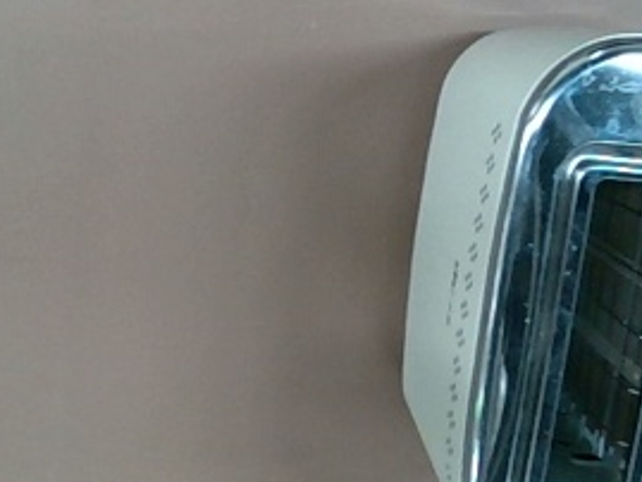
Please verify whether the lens is less than 60 cm from the spot at 499,268. Write 1 for yes and 0 for no.

1

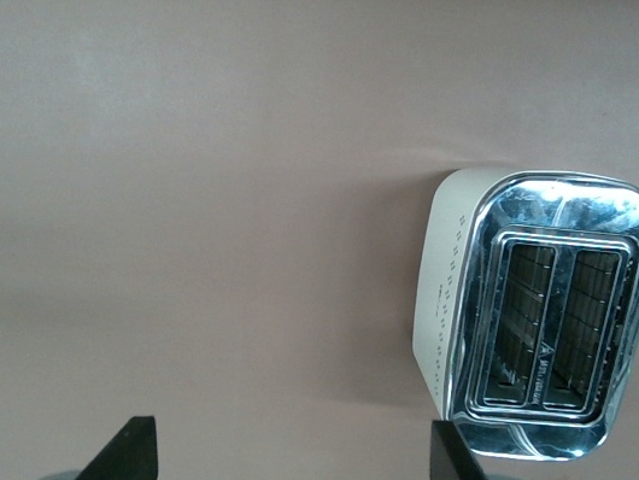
Please verify whether the lens is less than 30 cm from the spot at 388,157. Write 1 for yes and 0 for no.

0

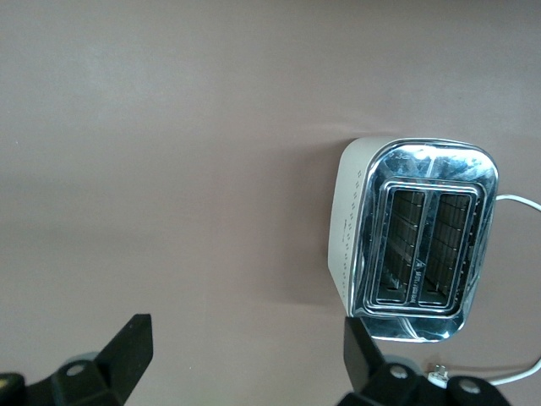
Please verify whether the lens is less than 100 cm from the spot at 363,95. Write 1 for yes and 0 for no.

1

